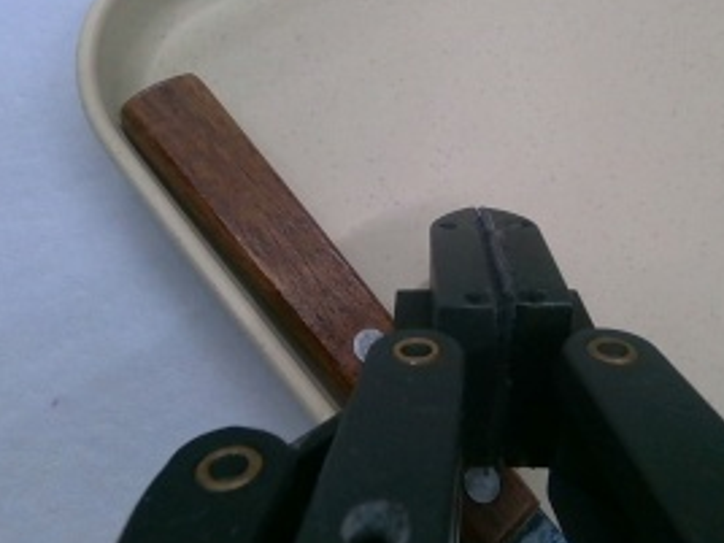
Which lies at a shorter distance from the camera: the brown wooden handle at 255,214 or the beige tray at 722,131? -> It's the brown wooden handle.
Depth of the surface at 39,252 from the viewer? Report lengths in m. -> Looks like 0.112 m.
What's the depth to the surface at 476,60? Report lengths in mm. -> It's about 131 mm away.
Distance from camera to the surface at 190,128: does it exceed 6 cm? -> yes
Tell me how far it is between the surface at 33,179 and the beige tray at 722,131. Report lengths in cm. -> That's roughly 15.1 cm.
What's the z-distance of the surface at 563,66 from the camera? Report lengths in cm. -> Maybe 13.3 cm.
